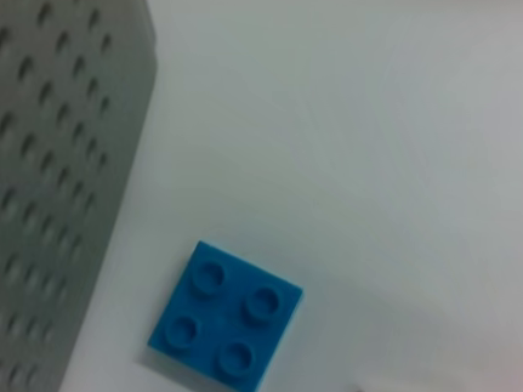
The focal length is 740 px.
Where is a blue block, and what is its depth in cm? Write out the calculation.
Pixel: (222, 324)
Opposite edges: (199, 372), (252, 265)
Size in the image = √((252 - 199)² + (372 - 265)²) = 119 px
Actual size ≈ 3.1 cm
Depth = focal length × actual size / size in the image = 740 × 3.1 / 119 = 19.3 cm
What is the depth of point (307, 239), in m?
0.20
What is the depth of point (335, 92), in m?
0.21
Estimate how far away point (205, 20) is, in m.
0.22
